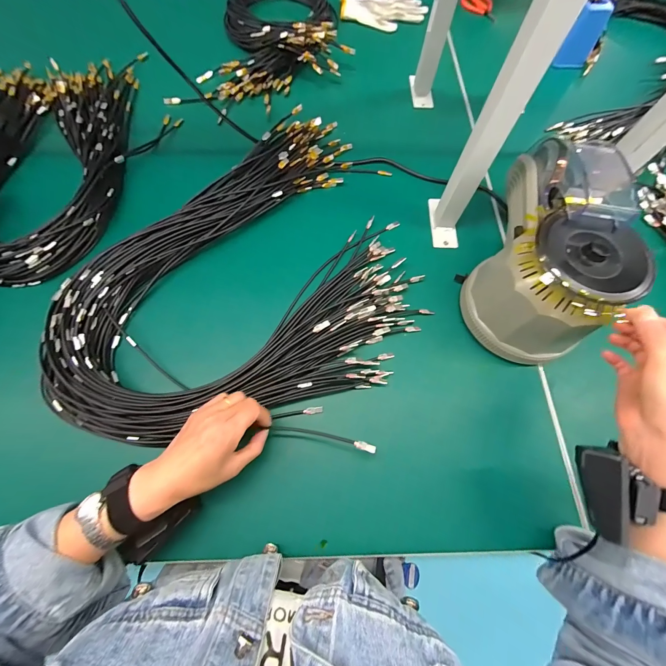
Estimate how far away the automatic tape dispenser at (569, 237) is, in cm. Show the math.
Opposite edges: (553, 136), (553, 360)
True size ≈ 28.7 cm
Size in pixels = 360 − 136 = 224 px
Focal length ≈ 300 px
Depth = focal length × true size / size in pixels = 300 × 28.7 / 224 = 38.4 cm
